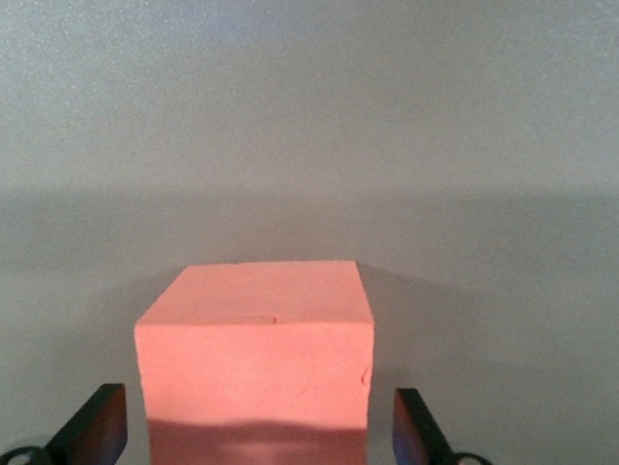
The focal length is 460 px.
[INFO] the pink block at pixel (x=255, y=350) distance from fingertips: 0.066 m
